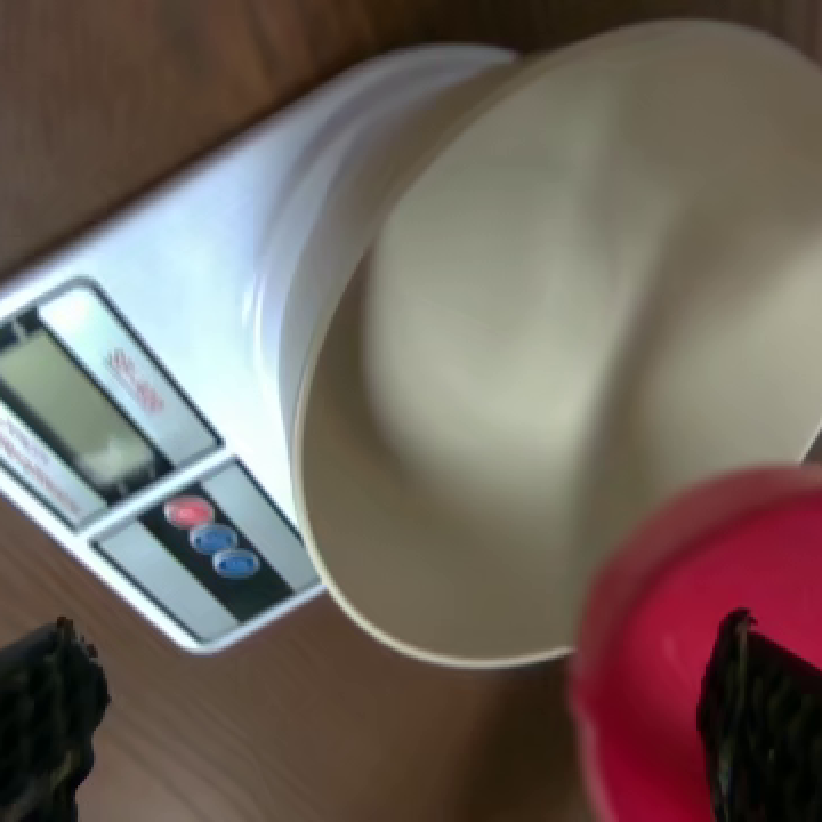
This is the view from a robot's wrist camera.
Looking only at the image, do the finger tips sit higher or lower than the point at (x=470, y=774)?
Higher.
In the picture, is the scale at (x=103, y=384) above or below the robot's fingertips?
Above.
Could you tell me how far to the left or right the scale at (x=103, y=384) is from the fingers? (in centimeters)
8.6 to the left
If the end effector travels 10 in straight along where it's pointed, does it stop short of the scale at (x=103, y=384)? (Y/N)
N.
